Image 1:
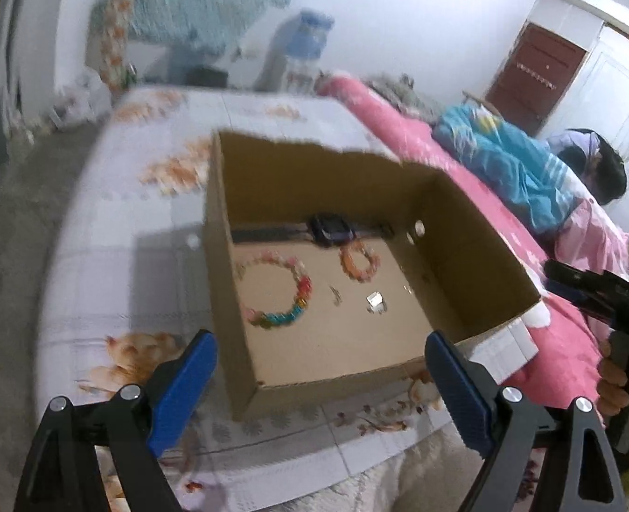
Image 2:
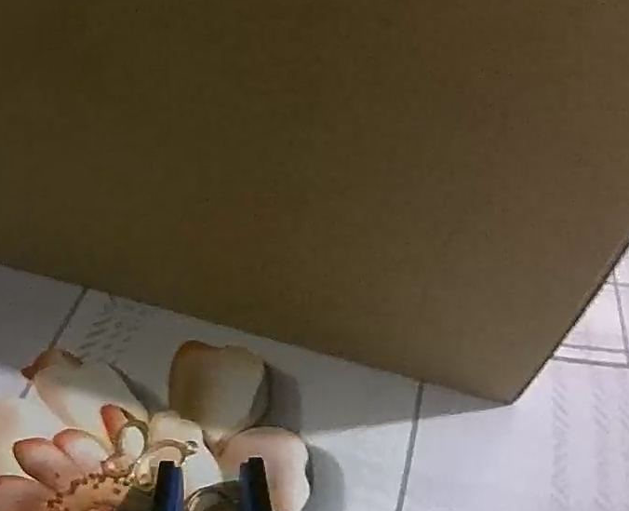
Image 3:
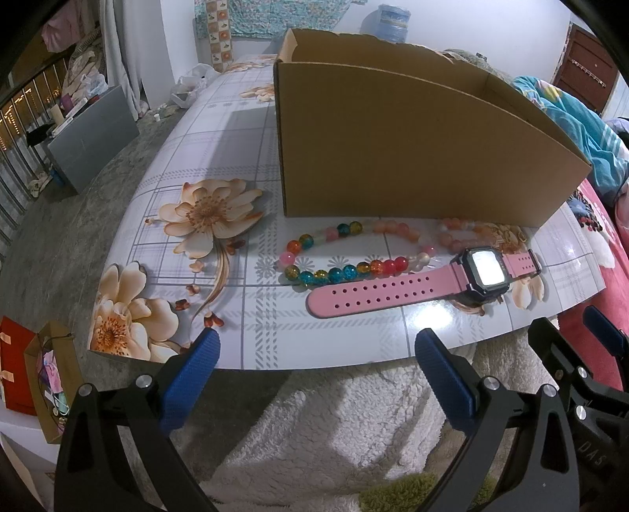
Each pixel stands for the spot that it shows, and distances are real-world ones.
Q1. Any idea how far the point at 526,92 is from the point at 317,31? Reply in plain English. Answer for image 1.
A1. I get 211.1 centimetres.

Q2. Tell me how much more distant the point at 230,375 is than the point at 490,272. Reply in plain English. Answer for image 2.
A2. Close to 2.8 centimetres.

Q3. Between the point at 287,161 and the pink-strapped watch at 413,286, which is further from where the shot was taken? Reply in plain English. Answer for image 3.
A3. It would be the pink-strapped watch at 413,286.

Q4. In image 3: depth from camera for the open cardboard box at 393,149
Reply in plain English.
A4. I'd say 12.3 centimetres.

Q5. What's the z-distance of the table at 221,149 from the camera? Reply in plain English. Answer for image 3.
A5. About 21.6 centimetres from the camera.

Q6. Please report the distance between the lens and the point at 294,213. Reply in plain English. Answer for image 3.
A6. Roughly 17.3 centimetres.

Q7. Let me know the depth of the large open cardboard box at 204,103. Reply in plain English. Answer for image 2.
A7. It's 10.0 centimetres away.

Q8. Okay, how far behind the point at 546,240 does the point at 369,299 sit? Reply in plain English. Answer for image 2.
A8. The gap is 2.5 centimetres.

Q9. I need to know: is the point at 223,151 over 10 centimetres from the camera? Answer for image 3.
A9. yes

